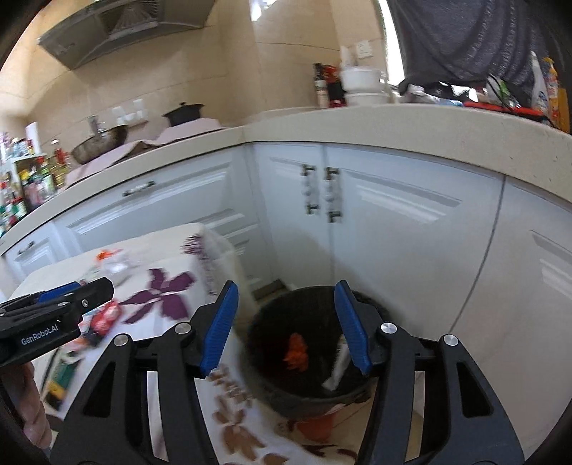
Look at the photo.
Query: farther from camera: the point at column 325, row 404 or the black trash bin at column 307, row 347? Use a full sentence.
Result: Out of the point at column 325, row 404 and the black trash bin at column 307, row 347, the one further from the camera is the black trash bin at column 307, row 347.
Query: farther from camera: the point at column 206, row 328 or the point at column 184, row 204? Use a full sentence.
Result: Out of the point at column 206, row 328 and the point at column 184, row 204, the one further from the camera is the point at column 184, row 204.
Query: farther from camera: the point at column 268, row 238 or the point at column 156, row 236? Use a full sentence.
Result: Out of the point at column 268, row 238 and the point at column 156, row 236, the one further from the camera is the point at column 268, row 238.
